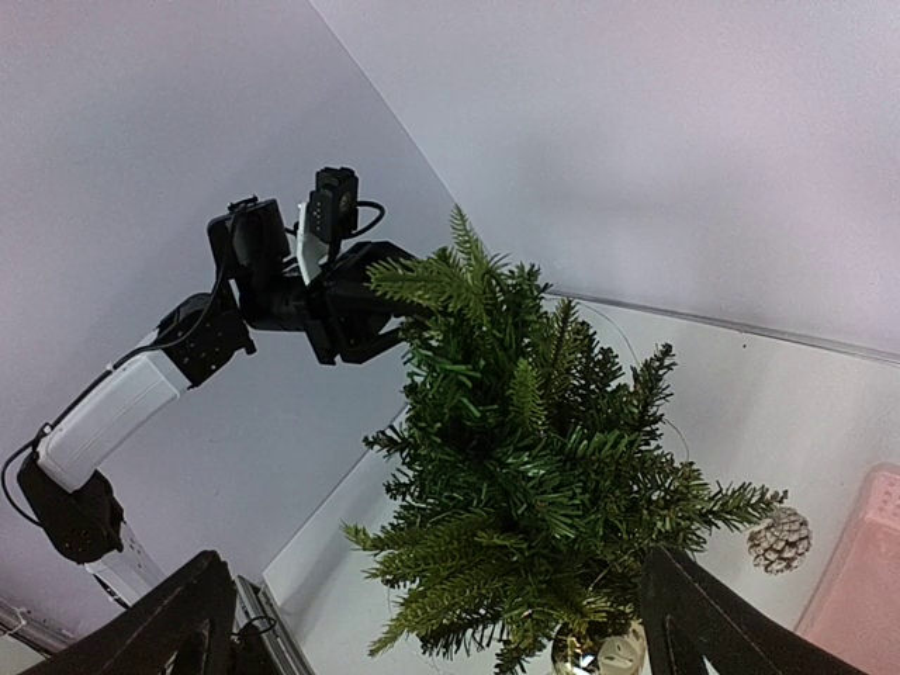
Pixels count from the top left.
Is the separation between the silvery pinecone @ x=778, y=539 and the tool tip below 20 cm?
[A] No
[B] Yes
A
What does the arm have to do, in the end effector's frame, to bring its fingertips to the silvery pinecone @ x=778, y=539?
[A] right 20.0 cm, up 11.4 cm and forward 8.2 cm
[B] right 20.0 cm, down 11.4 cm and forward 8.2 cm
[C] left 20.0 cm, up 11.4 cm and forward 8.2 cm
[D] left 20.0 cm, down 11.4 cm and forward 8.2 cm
B
